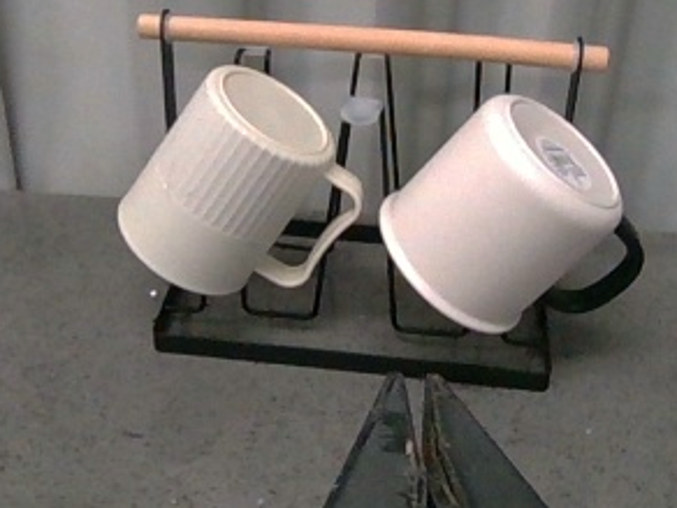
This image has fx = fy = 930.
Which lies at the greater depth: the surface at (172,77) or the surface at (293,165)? The surface at (172,77).
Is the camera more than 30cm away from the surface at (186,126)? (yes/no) Yes.
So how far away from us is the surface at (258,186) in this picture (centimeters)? About 44.8cm.
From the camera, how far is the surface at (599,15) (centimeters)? About 61.1cm.
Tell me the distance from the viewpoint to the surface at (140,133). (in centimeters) About 65.2cm.
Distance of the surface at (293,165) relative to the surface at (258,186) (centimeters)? About 2.0cm.
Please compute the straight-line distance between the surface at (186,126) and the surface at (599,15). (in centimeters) About 31.0cm.
